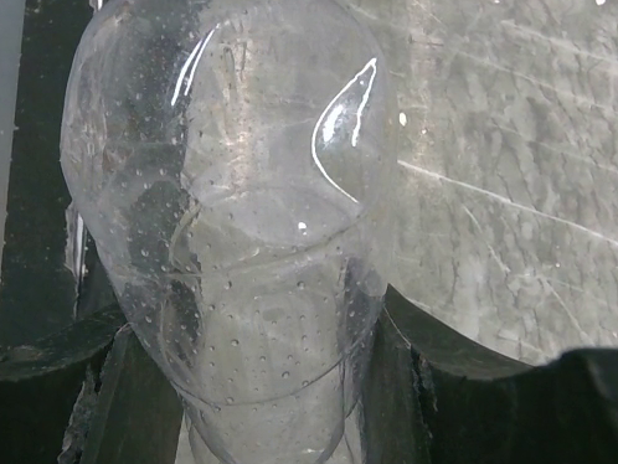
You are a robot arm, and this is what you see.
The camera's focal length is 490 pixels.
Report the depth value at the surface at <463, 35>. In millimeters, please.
302
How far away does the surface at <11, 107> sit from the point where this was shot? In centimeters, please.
31.1
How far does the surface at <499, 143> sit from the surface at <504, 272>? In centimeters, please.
7.7
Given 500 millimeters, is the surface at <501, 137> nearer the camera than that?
yes
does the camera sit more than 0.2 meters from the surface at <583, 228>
yes
